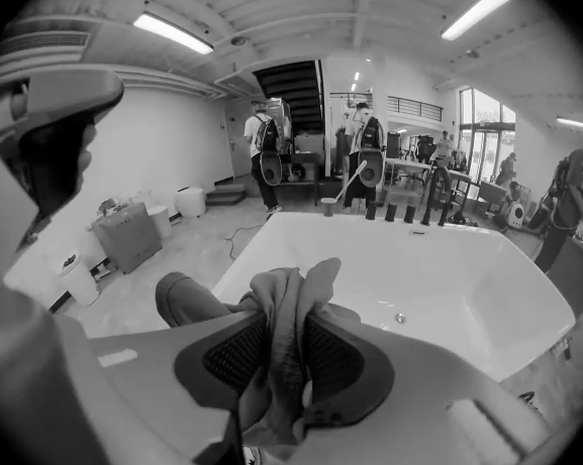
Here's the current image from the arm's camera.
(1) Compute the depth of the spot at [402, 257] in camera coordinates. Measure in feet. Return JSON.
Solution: {"result_ft": 2.1}
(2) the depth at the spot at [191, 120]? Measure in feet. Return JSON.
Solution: {"result_ft": 8.0}
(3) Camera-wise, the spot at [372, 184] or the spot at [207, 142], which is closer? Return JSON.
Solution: {"result": "spot at [372, 184]"}
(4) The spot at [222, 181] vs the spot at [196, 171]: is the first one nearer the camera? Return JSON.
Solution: {"result": false}
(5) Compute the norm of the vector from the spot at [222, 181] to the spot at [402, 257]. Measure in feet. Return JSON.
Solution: {"result_ft": 13.6}
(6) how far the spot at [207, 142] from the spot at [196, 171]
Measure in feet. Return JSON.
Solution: {"result_ft": 2.7}
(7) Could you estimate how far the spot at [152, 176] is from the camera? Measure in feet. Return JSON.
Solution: {"result_ft": 6.2}
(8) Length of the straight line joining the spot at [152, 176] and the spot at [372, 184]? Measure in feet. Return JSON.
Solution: {"result_ft": 10.9}
